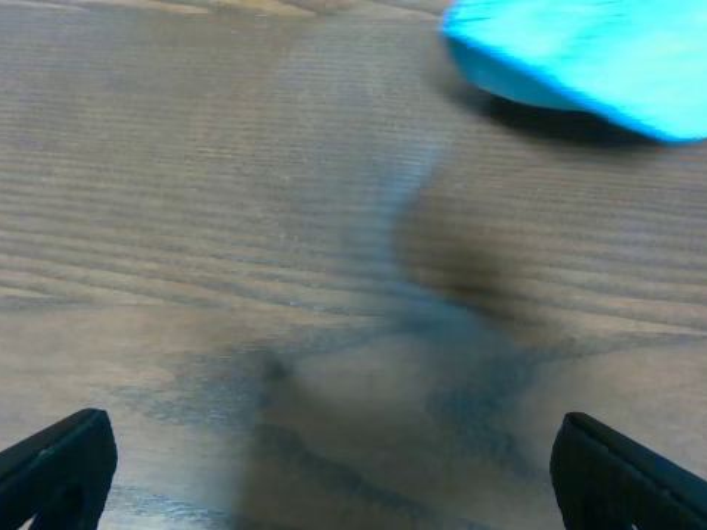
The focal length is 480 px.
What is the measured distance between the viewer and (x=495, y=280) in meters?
0.20

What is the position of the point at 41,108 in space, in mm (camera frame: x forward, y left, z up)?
(241, 164, 82)

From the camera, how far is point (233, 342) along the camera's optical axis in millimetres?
190

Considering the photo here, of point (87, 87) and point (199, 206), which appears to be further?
point (87, 87)

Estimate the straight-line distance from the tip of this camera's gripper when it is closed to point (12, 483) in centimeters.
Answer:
5.2

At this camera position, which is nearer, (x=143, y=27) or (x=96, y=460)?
(x=96, y=460)

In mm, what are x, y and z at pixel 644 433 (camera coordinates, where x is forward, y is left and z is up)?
(178, -105, -61)

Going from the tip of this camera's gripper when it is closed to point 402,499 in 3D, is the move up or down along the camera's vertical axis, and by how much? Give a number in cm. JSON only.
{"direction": "down", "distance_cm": 4.8}

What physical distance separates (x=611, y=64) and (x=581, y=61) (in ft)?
0.04

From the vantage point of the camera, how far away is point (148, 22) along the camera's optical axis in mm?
269

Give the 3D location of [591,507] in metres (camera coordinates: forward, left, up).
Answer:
(0.084, -0.041, -0.042)

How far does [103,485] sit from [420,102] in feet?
0.71

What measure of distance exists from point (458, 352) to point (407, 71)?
0.15 meters

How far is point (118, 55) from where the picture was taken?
258 mm

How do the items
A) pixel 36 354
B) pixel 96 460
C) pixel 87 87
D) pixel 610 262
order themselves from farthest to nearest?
1. pixel 87 87
2. pixel 610 262
3. pixel 36 354
4. pixel 96 460

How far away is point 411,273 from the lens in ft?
0.67

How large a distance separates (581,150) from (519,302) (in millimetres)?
87

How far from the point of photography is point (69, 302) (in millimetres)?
196

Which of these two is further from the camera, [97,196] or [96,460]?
[97,196]

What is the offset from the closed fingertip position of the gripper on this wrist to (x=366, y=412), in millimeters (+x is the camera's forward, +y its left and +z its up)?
(84, -10, -21)

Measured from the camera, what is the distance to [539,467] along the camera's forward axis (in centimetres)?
17.2

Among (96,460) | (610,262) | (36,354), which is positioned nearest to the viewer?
(96,460)

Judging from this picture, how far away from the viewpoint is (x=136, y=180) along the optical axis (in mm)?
222

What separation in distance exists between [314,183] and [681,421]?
17.3cm

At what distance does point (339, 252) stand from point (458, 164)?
73 millimetres

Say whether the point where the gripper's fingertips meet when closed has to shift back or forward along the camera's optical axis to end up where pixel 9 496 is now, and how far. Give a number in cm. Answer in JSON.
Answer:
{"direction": "back", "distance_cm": 3.0}

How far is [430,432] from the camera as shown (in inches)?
6.96
